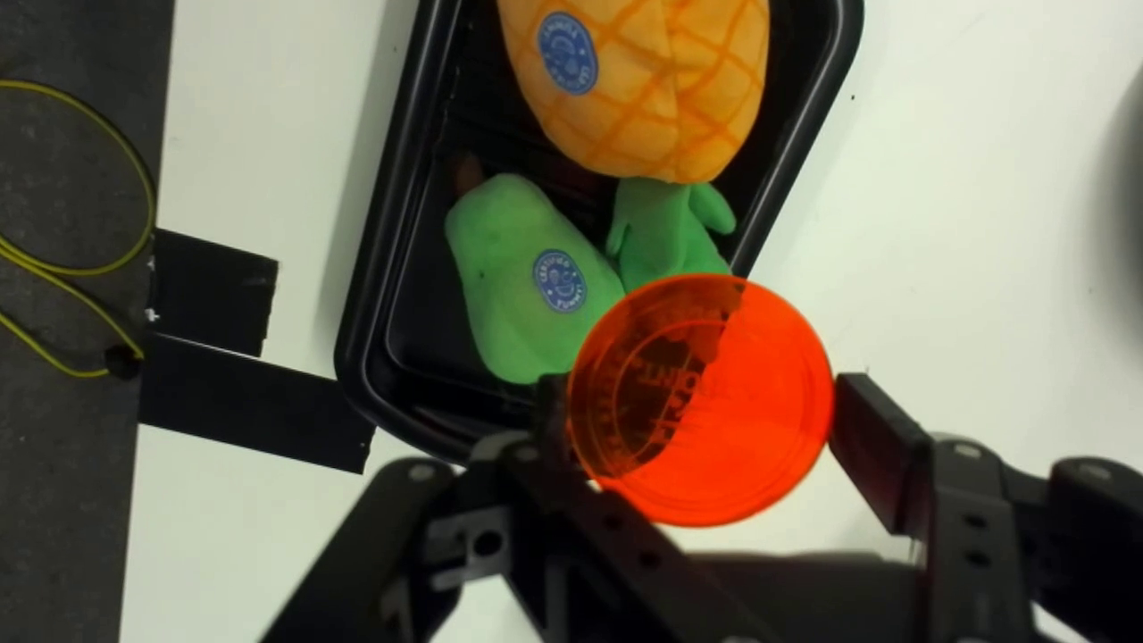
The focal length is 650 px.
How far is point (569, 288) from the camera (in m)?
0.24
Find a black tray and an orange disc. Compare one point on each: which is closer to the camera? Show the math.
Black tray: pixel (414, 378), depth ≈ 30.2 cm
Orange disc: pixel (700, 382), depth ≈ 16.0 cm
Comparison: 16.0 < 30.2
Closer to the camera: orange disc
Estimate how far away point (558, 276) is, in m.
0.24
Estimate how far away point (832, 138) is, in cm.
28.1
